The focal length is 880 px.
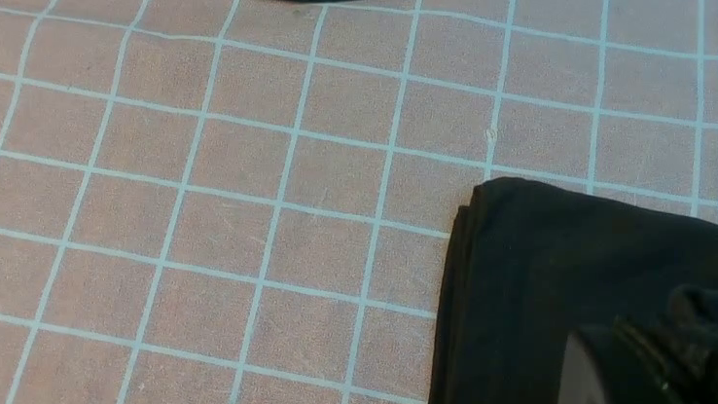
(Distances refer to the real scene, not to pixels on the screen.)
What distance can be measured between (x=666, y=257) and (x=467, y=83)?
126 millimetres

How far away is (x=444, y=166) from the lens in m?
0.43

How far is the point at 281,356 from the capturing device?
1.289 ft

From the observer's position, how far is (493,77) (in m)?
0.45

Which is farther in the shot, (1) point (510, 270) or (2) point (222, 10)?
(2) point (222, 10)

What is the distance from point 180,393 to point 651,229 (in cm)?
22.8

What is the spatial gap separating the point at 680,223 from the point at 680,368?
33.4cm

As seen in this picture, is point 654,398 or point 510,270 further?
point 510,270

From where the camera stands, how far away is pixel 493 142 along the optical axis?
0.44 meters

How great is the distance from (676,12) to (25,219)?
13.65 inches

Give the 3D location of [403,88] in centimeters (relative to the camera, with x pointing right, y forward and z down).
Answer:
(2.2, 44.7, -5.8)

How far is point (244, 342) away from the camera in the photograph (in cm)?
39.5

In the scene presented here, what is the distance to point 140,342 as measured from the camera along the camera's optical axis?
393mm

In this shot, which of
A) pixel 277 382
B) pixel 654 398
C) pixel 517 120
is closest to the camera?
pixel 654 398

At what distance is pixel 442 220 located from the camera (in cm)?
42.1

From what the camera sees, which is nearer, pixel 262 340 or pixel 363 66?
pixel 262 340

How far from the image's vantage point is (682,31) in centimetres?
46.5

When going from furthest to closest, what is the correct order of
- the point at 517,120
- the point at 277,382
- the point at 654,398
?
the point at 517,120, the point at 277,382, the point at 654,398

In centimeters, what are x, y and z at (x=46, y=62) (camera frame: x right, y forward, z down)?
(-16.2, 44.4, -7.2)

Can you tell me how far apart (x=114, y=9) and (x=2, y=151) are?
0.10 meters

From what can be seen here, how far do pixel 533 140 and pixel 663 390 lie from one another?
345 mm

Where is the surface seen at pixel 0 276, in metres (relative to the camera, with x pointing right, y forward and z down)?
(-0.167, 0.402, 0.035)

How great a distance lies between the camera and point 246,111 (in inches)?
17.29
